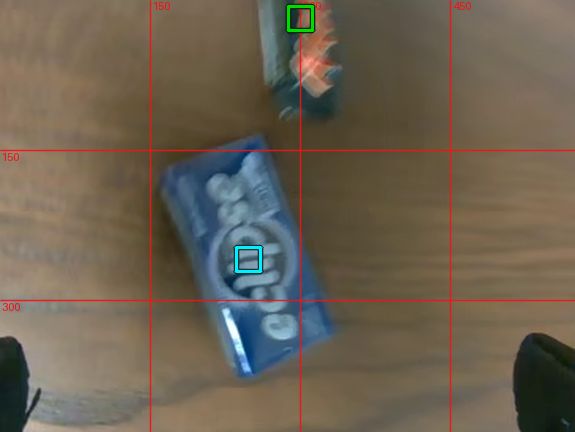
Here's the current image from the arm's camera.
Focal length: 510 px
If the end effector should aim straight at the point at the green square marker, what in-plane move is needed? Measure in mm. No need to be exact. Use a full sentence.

The end effector points straight at the point at the green square marker after shifting 14 mm right and 49 mm up.

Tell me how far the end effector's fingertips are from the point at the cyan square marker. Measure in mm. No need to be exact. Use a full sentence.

The Euclidean distance from the gripper fingertips to the point at the cyan square marker is 83 mm.

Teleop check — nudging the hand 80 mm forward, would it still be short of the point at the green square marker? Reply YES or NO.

YES

